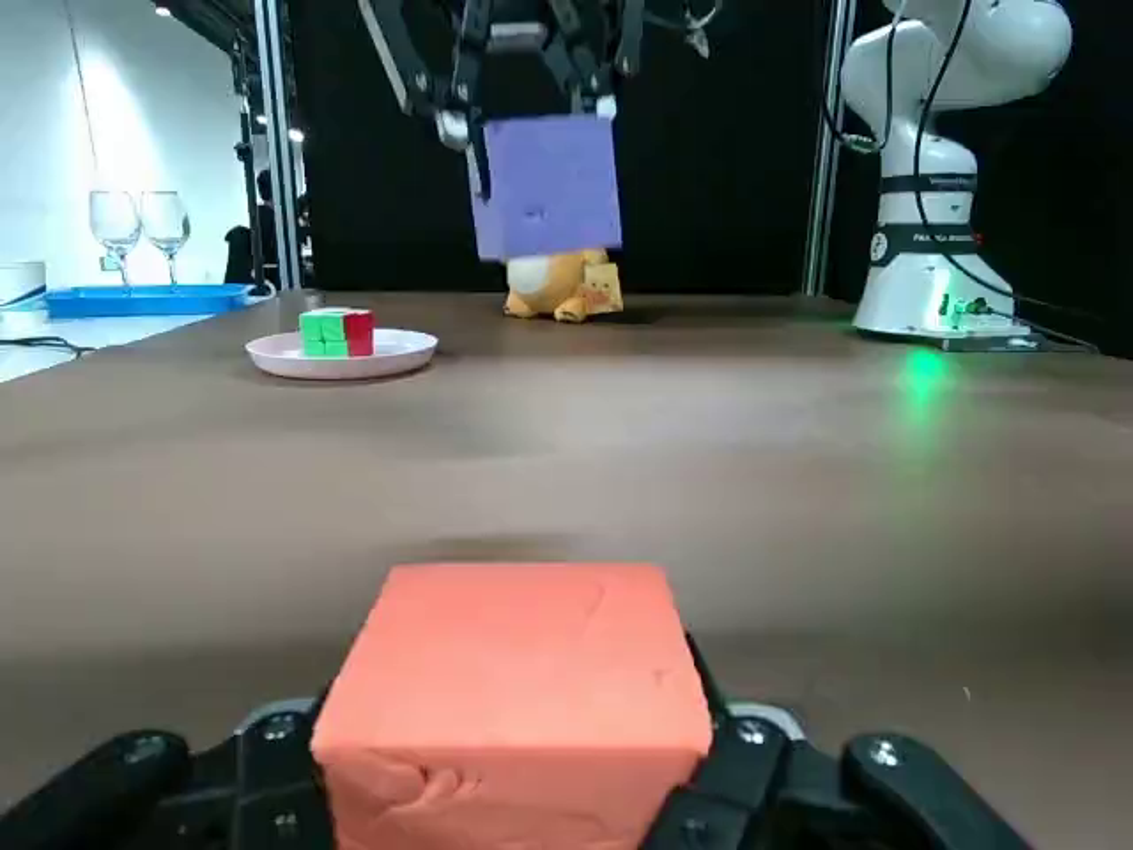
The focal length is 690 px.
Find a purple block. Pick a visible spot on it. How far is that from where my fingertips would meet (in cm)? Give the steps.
Where the fingertips would meet: pixel (533, 657), depth ≈ 15.6 cm
Purple block: pixel (551, 183), depth ≈ 37.5 cm
Forward = object depth - fingertip depth = 37.5 - 15.6 = 21.9 cm
Right of the fingertips ≈ -0.2 cm
Down from the fingertips ≈ -18.8 cm
Distance = sqrt(forward^2 + right^2 + down^2) = sqrt(21.9^2 + (-0.2)^2 + (-18.8)^2) = 28.9 cm
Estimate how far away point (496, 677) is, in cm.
10.9
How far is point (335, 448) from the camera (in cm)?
43.3
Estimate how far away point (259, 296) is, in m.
1.346
